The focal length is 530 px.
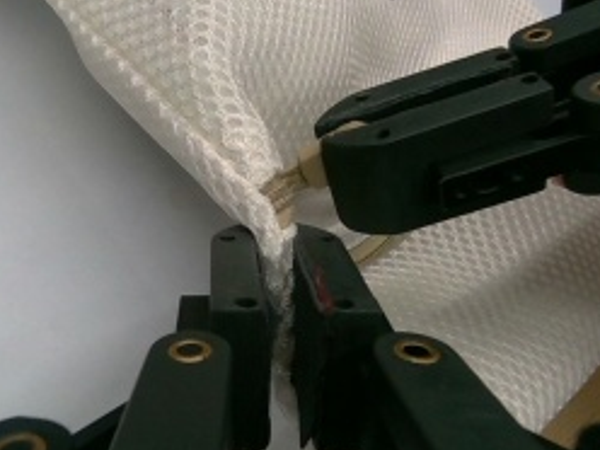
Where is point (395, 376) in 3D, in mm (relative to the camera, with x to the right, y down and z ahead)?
(11, 19, 66)

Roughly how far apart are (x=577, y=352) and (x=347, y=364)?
10.0 cm

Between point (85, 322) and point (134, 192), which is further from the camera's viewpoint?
point (134, 192)

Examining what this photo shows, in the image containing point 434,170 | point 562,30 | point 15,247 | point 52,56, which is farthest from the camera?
point 52,56

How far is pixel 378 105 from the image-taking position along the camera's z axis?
0.301 ft

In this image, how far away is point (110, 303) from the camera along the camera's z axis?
0.468ft

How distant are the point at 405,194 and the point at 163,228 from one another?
0.103 metres

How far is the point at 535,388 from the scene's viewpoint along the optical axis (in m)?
0.140

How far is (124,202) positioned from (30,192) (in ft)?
0.101

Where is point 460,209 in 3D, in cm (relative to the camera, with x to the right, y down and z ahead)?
(2.4, -0.2, 8.6)

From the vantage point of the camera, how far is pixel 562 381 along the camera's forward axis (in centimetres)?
14.4

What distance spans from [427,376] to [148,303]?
0.100m

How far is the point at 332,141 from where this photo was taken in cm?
8.8

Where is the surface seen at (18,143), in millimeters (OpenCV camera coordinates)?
(-99, -29, 173)

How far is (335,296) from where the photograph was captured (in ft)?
0.264

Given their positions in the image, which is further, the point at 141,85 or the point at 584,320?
the point at 584,320

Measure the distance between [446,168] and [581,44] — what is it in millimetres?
48

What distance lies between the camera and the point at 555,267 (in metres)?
0.164

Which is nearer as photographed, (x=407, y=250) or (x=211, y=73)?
(x=211, y=73)

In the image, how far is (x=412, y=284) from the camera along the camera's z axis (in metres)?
0.162

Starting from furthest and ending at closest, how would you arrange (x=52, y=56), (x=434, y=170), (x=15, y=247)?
(x=52, y=56) > (x=15, y=247) > (x=434, y=170)

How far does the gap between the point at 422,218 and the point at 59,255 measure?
0.359ft

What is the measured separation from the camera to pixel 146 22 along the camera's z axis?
12.8cm
